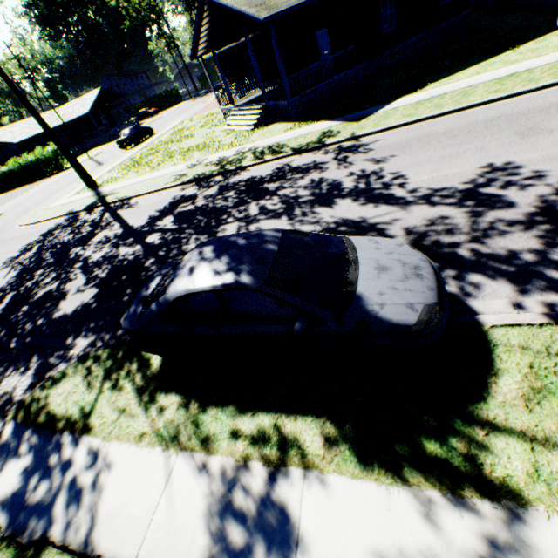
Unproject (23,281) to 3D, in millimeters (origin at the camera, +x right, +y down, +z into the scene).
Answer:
(-9783, 84, 10703)

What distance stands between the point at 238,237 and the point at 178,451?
3.15 meters

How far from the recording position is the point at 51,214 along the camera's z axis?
693 inches

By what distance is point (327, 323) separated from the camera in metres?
3.33

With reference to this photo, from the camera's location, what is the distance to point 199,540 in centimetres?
299

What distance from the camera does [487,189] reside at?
590 centimetres

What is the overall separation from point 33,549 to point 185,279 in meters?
3.78

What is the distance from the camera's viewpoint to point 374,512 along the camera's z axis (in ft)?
8.91

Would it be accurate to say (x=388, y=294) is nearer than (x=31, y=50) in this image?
Yes

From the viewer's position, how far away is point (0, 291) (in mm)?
10672

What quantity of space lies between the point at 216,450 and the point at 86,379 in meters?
3.42

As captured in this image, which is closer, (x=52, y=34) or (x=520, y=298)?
(x=520, y=298)

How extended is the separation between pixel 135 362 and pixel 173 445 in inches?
81.3

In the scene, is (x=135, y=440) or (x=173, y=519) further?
(x=135, y=440)

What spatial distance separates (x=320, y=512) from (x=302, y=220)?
19.9ft

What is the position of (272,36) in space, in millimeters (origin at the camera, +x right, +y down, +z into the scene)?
(-307, -11382, 13078)

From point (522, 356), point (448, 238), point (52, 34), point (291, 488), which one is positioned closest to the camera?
point (291, 488)

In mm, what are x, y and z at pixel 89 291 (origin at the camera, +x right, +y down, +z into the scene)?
(-5629, 375, 8281)

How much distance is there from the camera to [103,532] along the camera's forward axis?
132 inches

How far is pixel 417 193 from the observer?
21.8 feet

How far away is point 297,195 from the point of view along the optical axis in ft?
28.2

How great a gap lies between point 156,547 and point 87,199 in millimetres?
19707

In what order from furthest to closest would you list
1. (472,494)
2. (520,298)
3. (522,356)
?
(520,298)
(522,356)
(472,494)
